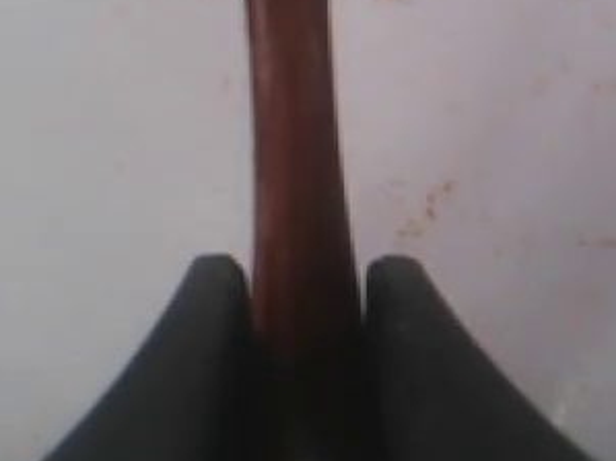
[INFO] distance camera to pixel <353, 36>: 148mm.
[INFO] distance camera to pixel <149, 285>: 160mm.
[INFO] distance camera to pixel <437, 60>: 149mm.
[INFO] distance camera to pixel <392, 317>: 104mm.
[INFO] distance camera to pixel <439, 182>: 154mm.
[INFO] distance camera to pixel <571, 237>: 156mm.
